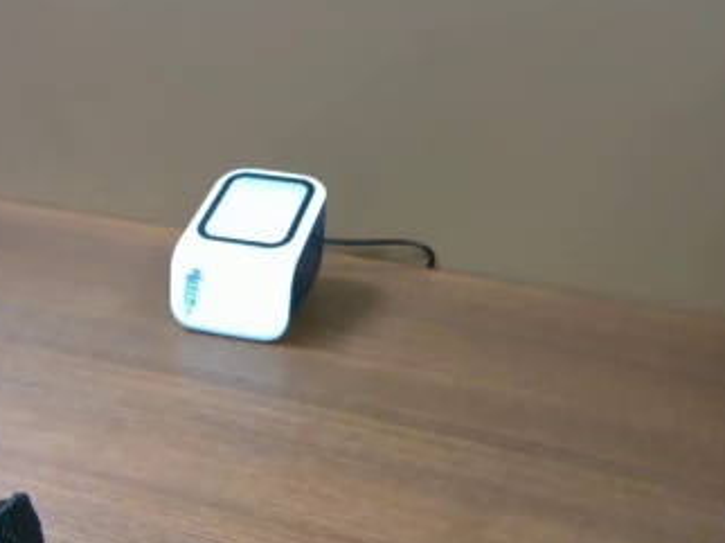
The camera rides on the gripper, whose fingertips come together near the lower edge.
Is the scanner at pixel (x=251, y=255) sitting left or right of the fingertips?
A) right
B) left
B
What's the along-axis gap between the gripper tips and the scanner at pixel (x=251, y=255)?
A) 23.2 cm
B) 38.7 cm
B
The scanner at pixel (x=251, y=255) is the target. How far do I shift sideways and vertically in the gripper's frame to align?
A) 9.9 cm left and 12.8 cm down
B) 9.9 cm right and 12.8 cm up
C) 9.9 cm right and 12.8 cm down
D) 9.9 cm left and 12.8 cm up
A
